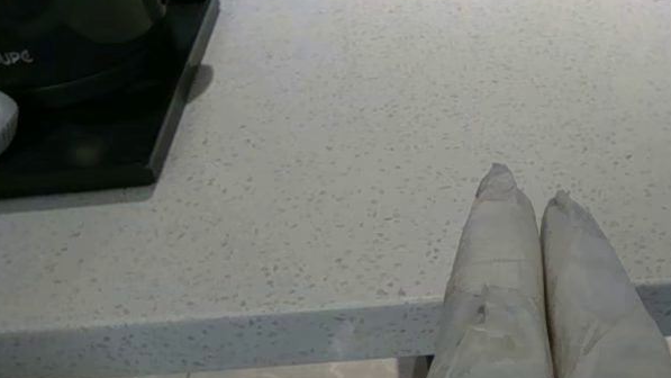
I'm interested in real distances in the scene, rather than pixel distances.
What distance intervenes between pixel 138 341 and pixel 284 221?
0.090 metres

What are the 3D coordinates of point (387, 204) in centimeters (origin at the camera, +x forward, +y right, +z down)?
(37.5, 2.7, 0.8)

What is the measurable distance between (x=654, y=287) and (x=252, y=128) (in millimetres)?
256

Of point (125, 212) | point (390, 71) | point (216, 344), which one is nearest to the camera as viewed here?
point (216, 344)

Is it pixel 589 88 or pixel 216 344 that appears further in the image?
pixel 589 88

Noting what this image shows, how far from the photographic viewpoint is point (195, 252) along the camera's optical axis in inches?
14.60

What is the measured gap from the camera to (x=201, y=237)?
380mm

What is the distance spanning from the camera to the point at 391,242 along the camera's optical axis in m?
0.350

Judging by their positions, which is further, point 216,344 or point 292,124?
point 292,124

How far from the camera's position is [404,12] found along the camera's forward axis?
0.545 metres

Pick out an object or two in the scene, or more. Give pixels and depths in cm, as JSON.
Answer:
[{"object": "tray", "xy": [169, 104], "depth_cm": 46.0}]

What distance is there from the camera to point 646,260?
308 mm

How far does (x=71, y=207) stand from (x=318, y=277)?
158mm

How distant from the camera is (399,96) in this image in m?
0.456

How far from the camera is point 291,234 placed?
14.51 inches

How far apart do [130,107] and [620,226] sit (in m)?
0.313

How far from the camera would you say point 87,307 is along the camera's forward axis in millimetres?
354

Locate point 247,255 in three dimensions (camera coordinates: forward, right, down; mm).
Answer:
(362, -41, 33)
